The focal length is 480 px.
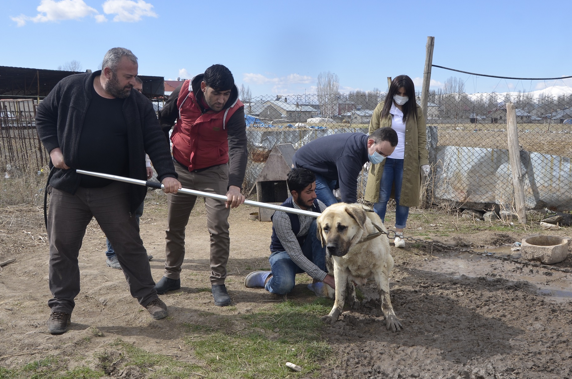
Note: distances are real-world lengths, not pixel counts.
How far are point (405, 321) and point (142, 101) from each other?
266 cm

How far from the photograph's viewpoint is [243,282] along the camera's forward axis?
4.80 m

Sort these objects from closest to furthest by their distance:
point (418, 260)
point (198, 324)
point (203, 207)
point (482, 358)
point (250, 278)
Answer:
point (482, 358), point (198, 324), point (250, 278), point (418, 260), point (203, 207)

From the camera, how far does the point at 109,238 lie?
12.1 ft

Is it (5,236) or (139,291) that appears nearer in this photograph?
(139,291)

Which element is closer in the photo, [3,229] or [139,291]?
[139,291]

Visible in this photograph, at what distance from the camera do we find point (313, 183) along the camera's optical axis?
4.05m

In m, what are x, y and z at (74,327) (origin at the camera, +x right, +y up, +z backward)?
(-1.61, -1.05, -3.64)

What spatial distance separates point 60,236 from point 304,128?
718 centimetres

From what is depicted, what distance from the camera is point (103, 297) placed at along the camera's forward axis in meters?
4.36

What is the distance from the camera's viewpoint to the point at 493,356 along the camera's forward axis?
10.1ft

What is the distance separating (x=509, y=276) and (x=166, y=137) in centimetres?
373

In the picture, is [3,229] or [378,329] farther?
[3,229]

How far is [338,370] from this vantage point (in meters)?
2.97

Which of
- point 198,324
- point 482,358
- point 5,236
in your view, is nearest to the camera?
point 482,358

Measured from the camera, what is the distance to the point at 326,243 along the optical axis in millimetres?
3358

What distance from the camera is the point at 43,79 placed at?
1888cm

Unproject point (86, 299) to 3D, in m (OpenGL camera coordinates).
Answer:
(-1.80, -0.99, -4.32)

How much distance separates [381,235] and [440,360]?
3.43ft

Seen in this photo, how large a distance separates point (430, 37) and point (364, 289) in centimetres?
483

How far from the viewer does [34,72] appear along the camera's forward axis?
17.9m

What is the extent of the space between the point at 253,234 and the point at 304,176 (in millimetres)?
3171

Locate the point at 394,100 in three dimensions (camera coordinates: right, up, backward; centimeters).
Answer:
(129, 105, -565)
